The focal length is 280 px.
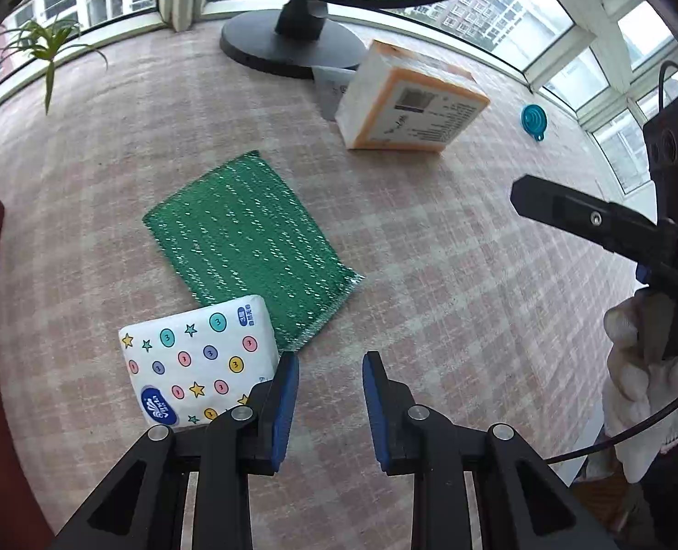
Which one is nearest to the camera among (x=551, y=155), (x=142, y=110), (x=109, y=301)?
(x=109, y=301)

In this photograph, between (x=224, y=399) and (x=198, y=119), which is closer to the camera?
(x=224, y=399)

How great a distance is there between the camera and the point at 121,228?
0.141 metres

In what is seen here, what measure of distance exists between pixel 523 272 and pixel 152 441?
322mm

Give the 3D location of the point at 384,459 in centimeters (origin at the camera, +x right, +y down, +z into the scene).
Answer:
(1.2, 4.8, 6.2)

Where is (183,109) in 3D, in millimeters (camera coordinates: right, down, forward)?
(-127, -140, 178)

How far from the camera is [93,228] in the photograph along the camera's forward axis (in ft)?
0.436

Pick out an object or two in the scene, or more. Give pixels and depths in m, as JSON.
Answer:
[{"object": "teal funnel", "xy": [534, 120], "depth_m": 0.378}, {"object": "small white tissue pack", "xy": [191, 363], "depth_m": 0.106}, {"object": "large orange-and-white tissue pack", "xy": [411, 106], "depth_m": 0.173}]

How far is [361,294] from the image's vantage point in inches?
7.21

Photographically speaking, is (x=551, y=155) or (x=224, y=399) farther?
(x=551, y=155)

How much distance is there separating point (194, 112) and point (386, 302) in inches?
8.38

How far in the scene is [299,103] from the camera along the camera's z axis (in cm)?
21.6

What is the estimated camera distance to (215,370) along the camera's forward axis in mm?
108

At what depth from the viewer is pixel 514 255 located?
0.831 feet

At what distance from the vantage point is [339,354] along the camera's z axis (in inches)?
6.57

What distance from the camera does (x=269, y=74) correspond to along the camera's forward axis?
218 mm

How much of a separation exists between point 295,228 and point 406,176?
0.122 metres

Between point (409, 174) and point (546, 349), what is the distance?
23.5 cm
